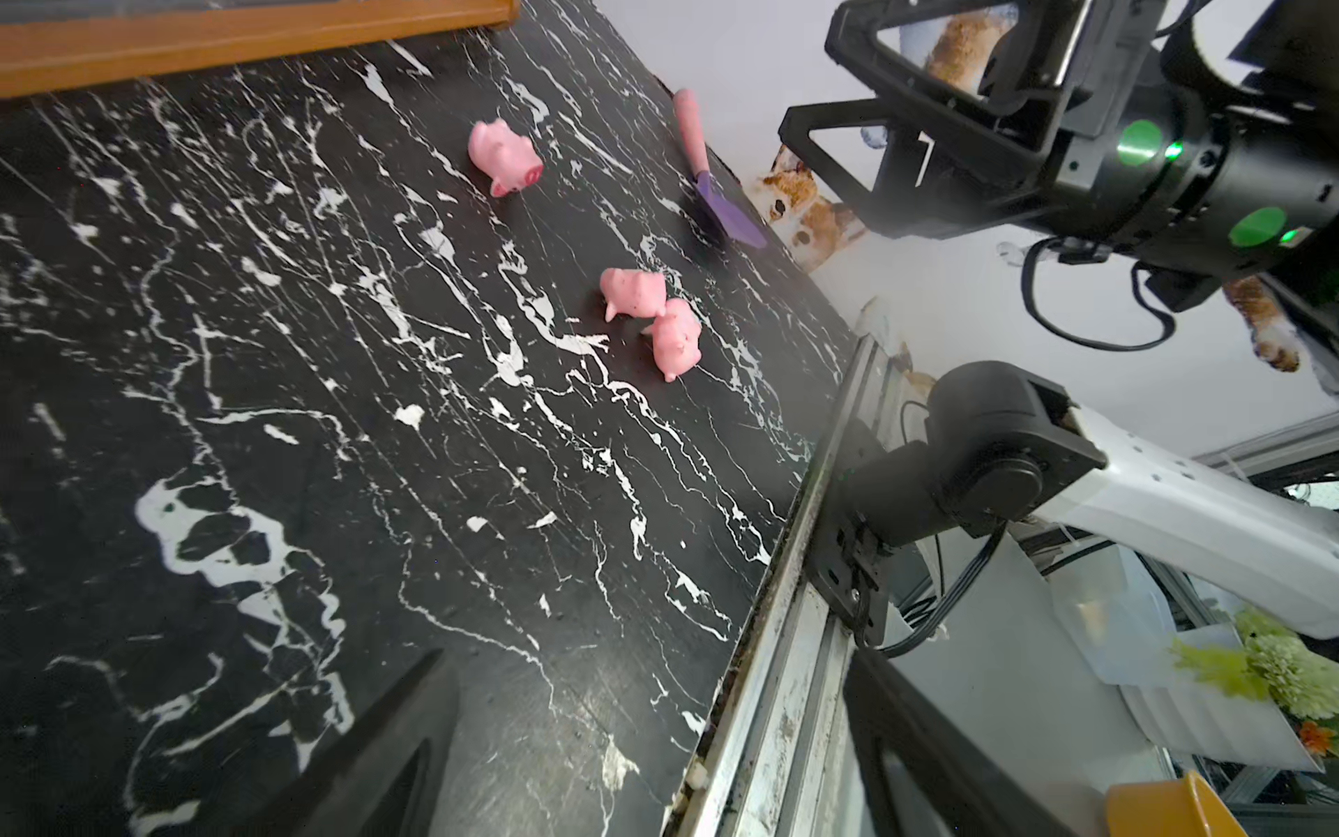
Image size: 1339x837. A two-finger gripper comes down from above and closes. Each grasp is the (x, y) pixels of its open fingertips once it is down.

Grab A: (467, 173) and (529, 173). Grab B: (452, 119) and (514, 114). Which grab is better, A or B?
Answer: A

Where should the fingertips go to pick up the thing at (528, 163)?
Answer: [[450, 121], [546, 221]]

